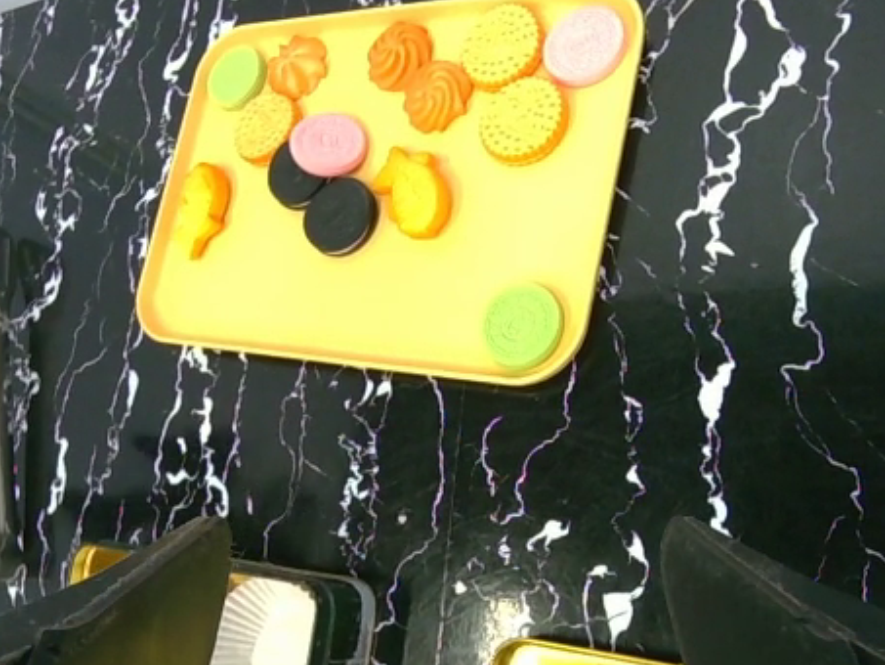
If the arm picks up objects in order from the right of the image to the left, which does it grab first, the round black cookie seen at (340, 218) or the pink cookie seen at (585, 47)?
The pink cookie

If each were laid down on its own shelf, which would need the shorter shelf, the tray seen at (401, 302) or the pink cookie seen at (585, 47)?
The pink cookie

To drag the round black cookie seen at (340, 218) away from the pink cookie seen at (585, 47), should I pull it rightward in the picture?
No

If y coordinates were measured upward from the bottom edge of the photo, which of the pink cookie seen at (585, 47) or the round black cookie seen at (340, 218) would have the smaller y?
The round black cookie

